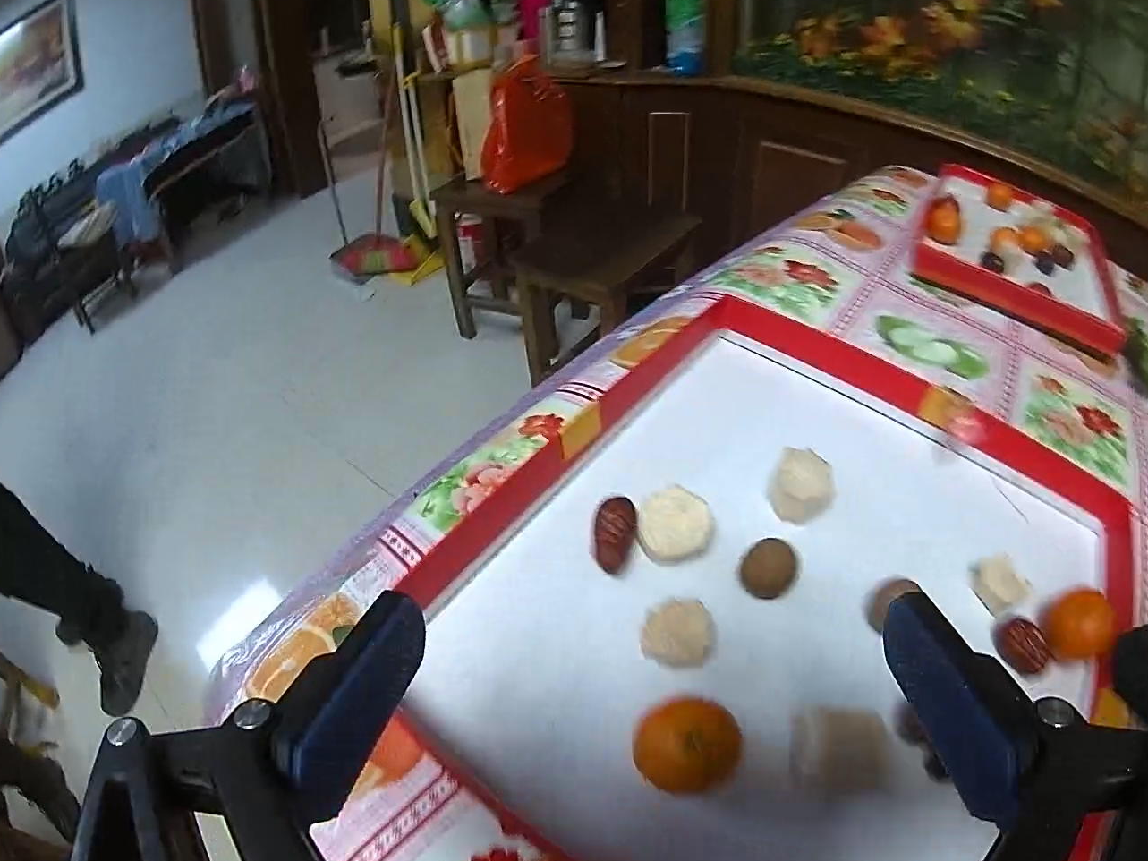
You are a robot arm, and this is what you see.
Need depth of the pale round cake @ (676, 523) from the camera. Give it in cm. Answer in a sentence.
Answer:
Seen from the camera, the pale round cake @ (676, 523) lies at a depth of 20.7 cm.
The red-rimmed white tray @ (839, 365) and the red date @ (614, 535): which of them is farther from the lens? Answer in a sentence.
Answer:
Of the red-rimmed white tray @ (839, 365) and the red date @ (614, 535), the more remote from the camera is the red-rimmed white tray.
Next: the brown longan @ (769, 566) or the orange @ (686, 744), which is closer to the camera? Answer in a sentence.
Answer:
Between the brown longan @ (769, 566) and the orange @ (686, 744), the one that comes first in depth is the orange.
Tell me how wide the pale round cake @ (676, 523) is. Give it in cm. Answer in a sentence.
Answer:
For the pale round cake @ (676, 523), the width is 3.0 cm.
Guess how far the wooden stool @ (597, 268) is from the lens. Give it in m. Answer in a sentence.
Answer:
In this image, the depth of the wooden stool @ (597, 268) is roughly 1.036 m.
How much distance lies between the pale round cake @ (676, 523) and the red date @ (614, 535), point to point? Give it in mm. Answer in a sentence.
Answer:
The estimated distance from the red date @ (614, 535) to the pale round cake @ (676, 523) is 24 mm.
